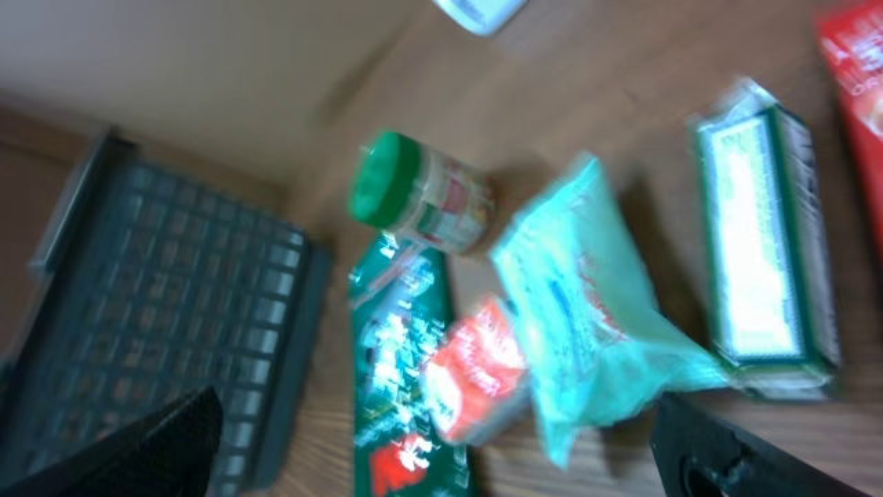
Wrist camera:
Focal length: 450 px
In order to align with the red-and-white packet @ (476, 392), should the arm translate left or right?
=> I'd say right.
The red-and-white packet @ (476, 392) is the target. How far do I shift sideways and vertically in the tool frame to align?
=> It's 2.0 centimeters to the right and 9.3 centimeters down.
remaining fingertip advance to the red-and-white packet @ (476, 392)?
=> About 10.7 centimeters along the axis.
